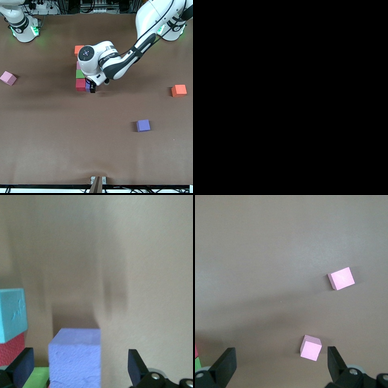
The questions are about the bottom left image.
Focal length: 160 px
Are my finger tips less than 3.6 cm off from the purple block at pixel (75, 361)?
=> Yes.
